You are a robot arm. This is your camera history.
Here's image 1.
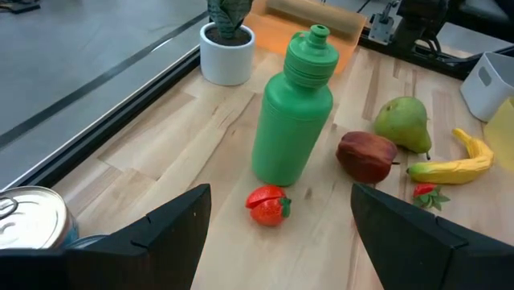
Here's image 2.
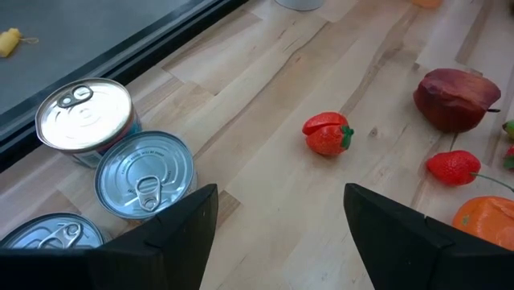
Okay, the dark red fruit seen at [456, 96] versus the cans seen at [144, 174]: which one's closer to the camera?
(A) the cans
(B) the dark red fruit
(A) the cans

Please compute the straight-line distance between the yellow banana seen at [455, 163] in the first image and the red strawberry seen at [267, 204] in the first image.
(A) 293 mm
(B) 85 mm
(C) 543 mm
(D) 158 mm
(A) 293 mm

